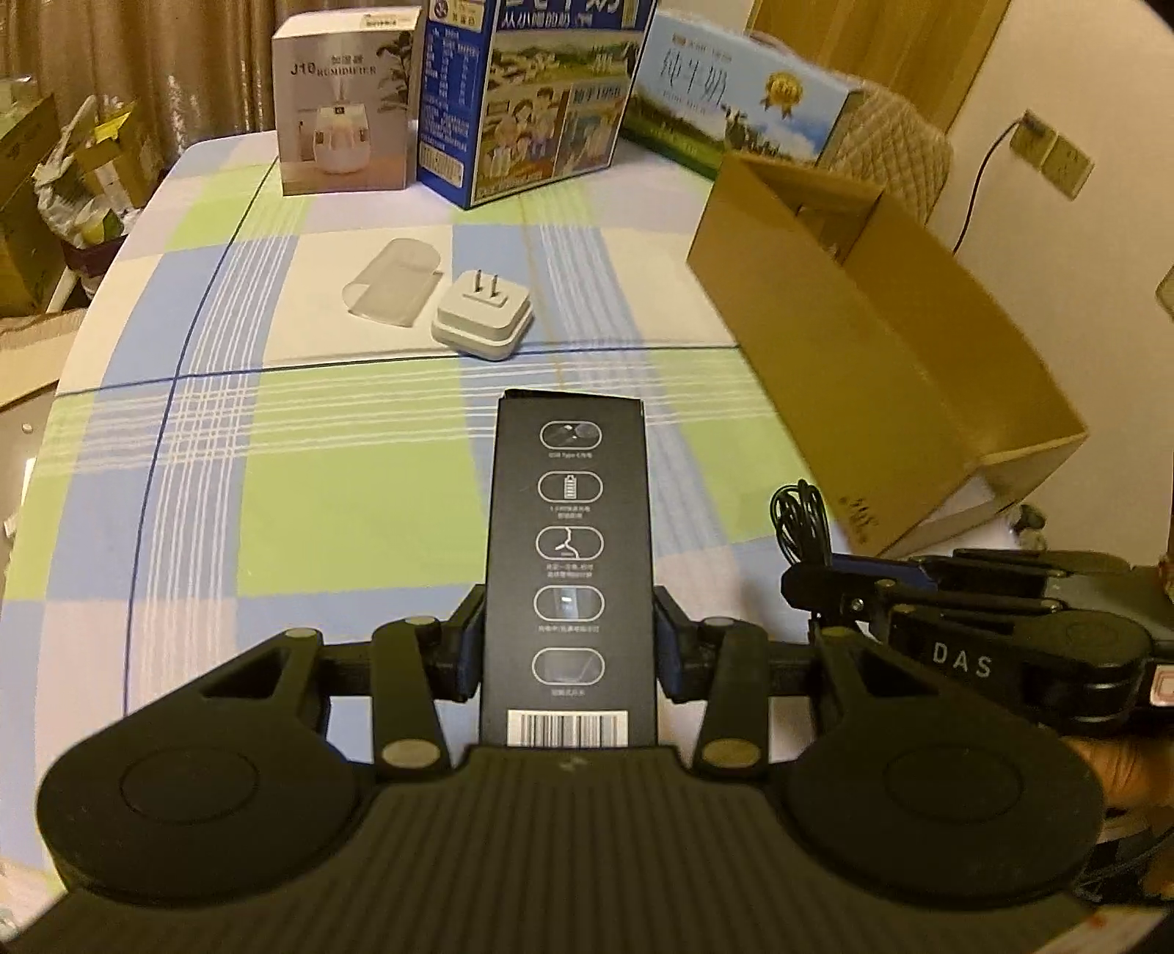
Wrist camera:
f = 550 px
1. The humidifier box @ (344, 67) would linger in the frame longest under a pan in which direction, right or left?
left
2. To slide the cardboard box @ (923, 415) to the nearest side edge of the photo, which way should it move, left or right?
right
